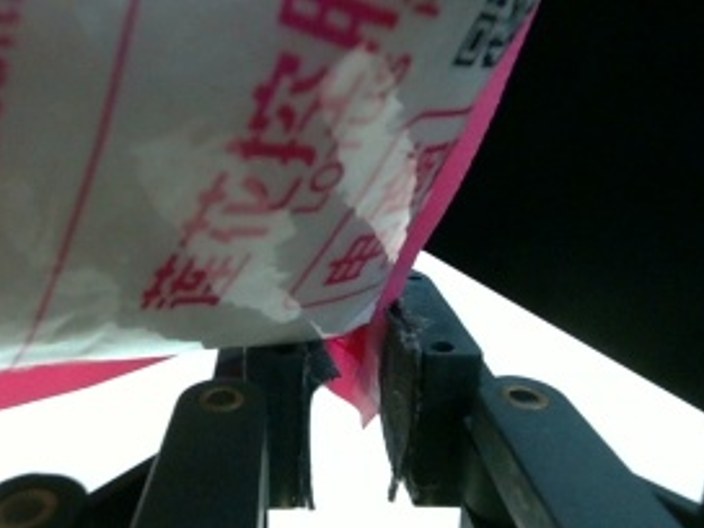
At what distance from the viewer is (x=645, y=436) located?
269mm

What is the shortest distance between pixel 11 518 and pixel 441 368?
5.1 centimetres

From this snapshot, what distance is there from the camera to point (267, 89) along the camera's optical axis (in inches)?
1.88

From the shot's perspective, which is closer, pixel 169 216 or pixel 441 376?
pixel 169 216

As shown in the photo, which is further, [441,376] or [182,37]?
[441,376]

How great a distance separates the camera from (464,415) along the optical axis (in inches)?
3.06

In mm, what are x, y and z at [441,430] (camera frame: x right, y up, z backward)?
(12, -23, -78)

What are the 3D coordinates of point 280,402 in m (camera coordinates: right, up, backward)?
(-0.010, -0.020, -0.079)

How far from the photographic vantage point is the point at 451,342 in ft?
0.251

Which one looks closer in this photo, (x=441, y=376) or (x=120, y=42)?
(x=120, y=42)

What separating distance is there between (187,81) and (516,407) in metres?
0.053

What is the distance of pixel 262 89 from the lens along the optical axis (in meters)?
0.048

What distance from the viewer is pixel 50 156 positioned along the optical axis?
4.4 cm

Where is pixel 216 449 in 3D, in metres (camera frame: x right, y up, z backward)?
(-0.015, -0.020, -0.059)

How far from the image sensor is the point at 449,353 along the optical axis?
74 millimetres

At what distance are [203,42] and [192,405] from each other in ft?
0.141

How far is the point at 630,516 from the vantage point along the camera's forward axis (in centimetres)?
5.3

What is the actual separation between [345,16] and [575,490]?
0.049 m

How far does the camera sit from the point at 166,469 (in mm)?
55
